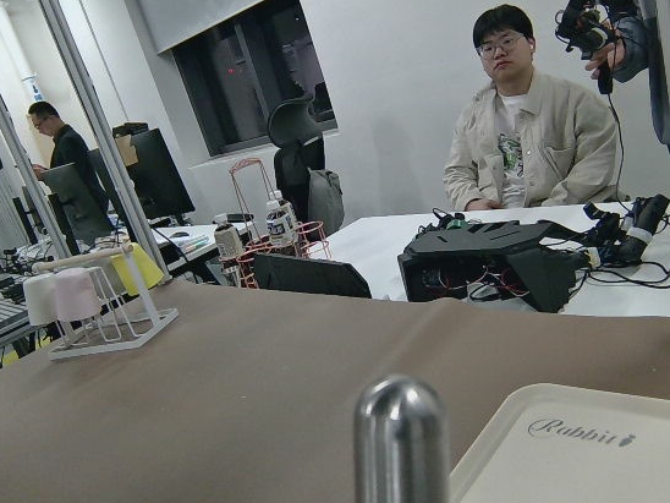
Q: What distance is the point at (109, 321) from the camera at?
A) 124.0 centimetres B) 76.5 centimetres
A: A
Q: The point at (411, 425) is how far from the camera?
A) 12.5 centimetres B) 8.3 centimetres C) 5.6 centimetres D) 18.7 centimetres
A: A
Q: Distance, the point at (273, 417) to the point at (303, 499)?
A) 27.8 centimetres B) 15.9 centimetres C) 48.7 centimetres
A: B
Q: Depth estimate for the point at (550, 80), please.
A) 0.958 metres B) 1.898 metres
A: B
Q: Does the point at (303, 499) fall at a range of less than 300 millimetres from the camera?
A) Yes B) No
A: B
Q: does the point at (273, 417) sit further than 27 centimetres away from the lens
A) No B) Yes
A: B
